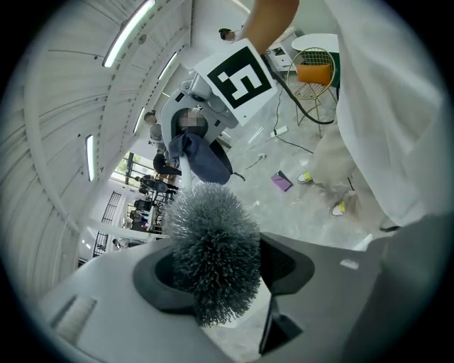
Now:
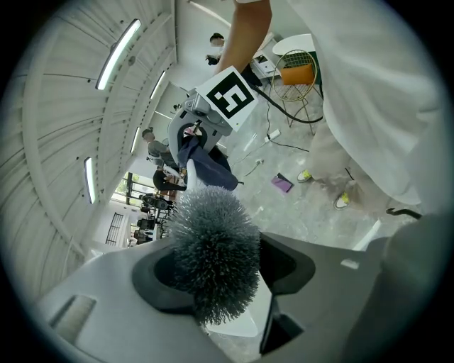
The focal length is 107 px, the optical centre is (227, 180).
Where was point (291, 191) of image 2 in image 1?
[290, 190]
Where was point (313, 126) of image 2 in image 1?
[322, 128]
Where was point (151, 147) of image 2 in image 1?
[153, 130]
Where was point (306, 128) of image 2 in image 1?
[314, 129]
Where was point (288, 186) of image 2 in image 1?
[287, 185]
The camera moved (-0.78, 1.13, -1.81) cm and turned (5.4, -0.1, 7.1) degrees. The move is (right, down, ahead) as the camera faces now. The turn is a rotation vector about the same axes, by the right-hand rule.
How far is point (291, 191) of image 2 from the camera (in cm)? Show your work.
Same point in image 1: (290, 190)
Lens distortion: too large to triangulate
Depth by eye ≈ 101.5 cm
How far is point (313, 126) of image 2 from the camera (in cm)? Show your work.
Same point in image 1: (322, 128)
Lens distortion: too large to triangulate
Depth by eye ≈ 94.0 cm
